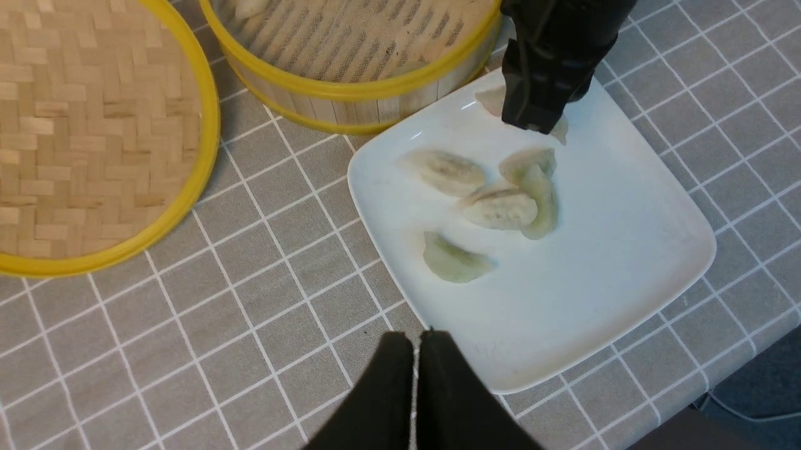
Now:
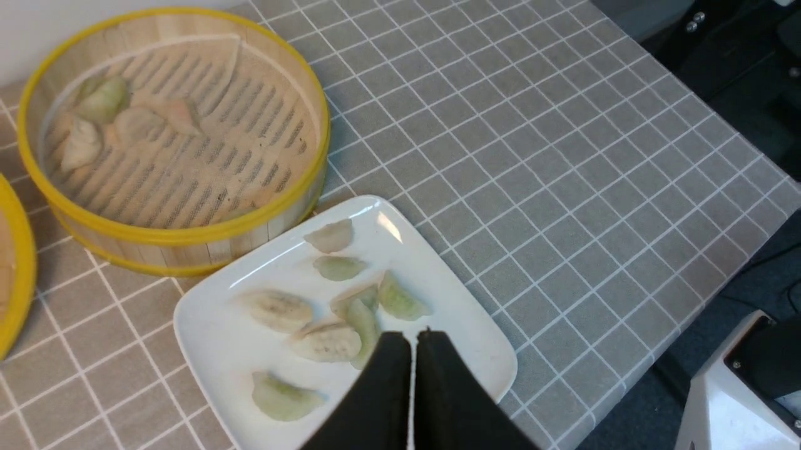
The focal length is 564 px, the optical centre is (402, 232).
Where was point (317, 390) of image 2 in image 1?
[487, 256]
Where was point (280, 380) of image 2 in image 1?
[450, 243]
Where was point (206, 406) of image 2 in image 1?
[378, 260]
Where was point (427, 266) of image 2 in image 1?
[614, 132]
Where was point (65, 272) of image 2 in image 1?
[245, 123]
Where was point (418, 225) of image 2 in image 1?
[606, 85]
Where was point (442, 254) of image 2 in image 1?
[633, 119]
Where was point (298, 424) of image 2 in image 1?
[467, 285]
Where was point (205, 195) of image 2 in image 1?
[373, 48]
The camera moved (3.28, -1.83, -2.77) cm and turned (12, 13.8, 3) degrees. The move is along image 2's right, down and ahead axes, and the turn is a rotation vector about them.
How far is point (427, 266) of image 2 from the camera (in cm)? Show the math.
In image 1: (614, 132)
Lens distortion: small
With the camera's turn undone = (614, 132) rotated by (-12, -13.8, -3) degrees = (465, 247)
Parallax in x = 465 - 427 = 38 px
Pixels from centre = 465 - 402 = 63 px
Depth = (focal length * move right - pixels from centre * move ahead) / parallax = (564 * 3.28 - 63 * (-2.77)) / 38 = (1849.92 - (-174.51)) / 38 = 2024.43 / 38 = 53.3 cm
